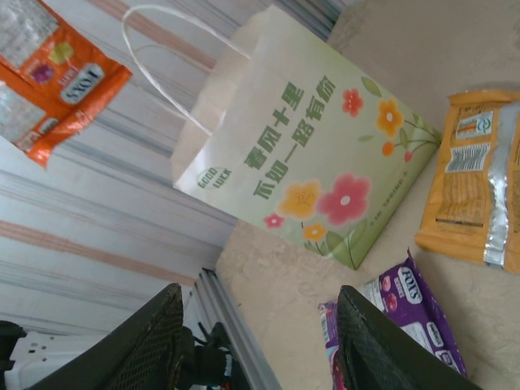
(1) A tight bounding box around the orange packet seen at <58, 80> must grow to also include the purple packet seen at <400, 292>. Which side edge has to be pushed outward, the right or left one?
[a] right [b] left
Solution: a
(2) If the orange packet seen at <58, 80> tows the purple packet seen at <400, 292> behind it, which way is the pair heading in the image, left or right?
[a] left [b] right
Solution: a
